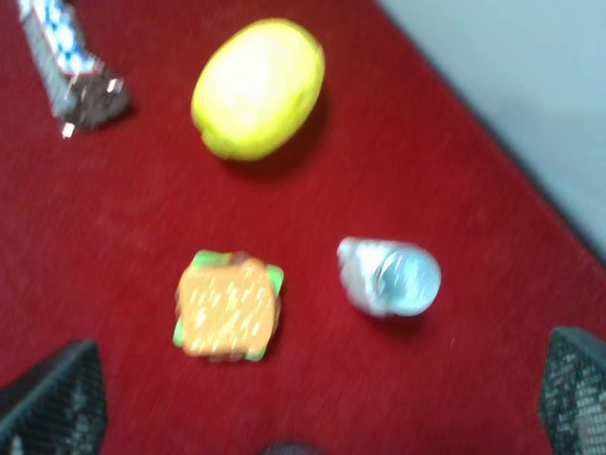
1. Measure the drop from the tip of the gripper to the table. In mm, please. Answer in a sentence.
I'd estimate 230 millimetres.
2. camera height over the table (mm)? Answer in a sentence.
It's 347 millimetres up.
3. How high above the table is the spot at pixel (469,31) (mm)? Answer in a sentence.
It's 33 millimetres up.
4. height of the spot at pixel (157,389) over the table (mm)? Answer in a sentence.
It's 0 millimetres up.
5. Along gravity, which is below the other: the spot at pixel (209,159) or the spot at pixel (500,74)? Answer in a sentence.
It's the spot at pixel (209,159).
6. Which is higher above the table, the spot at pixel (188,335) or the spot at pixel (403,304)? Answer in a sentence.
It's the spot at pixel (403,304).
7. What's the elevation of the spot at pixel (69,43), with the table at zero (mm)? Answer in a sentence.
It's 23 millimetres up.
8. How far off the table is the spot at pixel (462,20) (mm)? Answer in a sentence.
It's 35 millimetres up.
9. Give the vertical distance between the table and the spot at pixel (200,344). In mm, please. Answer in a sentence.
It's 29 millimetres up.
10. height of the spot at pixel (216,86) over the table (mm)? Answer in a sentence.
It's 53 millimetres up.
